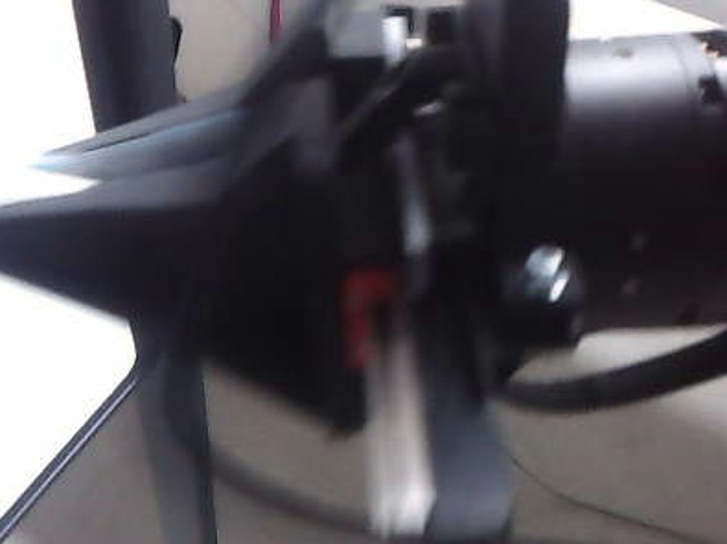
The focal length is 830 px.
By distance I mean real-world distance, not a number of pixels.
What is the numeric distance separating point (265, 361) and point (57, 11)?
7.52 inches

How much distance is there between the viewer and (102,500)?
3.392ft

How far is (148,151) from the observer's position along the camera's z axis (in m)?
0.157

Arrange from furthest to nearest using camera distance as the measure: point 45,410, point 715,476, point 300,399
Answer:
point 715,476 > point 45,410 > point 300,399

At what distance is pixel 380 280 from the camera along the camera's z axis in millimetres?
130

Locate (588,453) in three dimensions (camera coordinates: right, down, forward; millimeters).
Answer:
(309, 250, 1154)

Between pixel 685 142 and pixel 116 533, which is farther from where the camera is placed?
pixel 116 533

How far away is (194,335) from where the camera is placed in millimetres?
157

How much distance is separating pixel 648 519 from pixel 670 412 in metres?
0.178

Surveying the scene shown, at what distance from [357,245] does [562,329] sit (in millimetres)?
36

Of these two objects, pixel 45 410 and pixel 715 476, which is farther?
pixel 715 476

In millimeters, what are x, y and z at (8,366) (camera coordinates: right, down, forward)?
(-142, 38, 329)

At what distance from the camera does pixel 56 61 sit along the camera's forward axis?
0.296 m

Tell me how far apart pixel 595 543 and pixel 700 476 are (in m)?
0.189

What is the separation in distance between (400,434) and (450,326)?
0.022 metres

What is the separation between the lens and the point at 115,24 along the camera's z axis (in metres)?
0.309

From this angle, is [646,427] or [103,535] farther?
[646,427]

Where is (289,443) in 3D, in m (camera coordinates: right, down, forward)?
(-0.100, 0.234, 1.123)

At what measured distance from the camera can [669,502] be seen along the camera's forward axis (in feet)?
3.662

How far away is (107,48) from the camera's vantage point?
31.3cm

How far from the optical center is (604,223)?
146 mm

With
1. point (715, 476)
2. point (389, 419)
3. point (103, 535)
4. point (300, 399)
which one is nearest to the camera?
point (389, 419)
